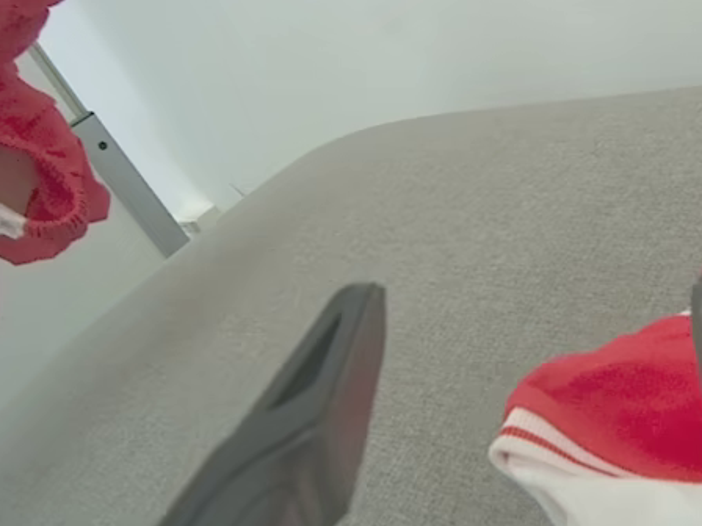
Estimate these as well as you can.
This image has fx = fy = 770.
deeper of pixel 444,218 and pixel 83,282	Pixel 83,282.
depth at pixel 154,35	111.2 cm.
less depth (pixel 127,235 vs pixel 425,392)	Pixel 425,392.
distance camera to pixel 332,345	10.1 cm.
